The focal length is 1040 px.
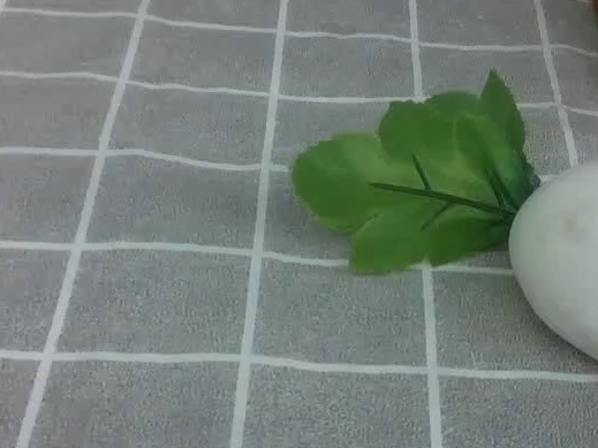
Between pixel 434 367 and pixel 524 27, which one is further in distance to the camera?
pixel 524 27

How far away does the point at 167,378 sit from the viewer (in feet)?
0.86

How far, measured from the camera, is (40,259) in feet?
0.96

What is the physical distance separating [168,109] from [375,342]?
0.12 meters

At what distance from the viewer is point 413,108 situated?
0.29 metres

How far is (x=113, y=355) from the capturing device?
0.875ft

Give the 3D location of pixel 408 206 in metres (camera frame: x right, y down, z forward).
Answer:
(0.030, -0.005, 0.287)

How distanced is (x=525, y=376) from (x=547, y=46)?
166 mm

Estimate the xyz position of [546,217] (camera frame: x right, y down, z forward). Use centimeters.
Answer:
(6.3, -0.2, 26.3)

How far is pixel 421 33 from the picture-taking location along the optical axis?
0.39 metres

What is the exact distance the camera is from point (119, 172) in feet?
1.06

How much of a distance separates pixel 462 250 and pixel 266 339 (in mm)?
64

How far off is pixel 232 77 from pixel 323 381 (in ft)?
0.46

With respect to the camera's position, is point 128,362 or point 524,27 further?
point 524,27

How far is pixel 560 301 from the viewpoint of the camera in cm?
26.0

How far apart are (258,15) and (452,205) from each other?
14.1cm

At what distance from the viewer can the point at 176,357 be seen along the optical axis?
10.52 inches

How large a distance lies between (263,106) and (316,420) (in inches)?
5.25

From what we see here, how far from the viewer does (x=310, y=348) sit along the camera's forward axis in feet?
0.89

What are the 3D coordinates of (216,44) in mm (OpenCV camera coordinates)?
(-29, -63, 379)
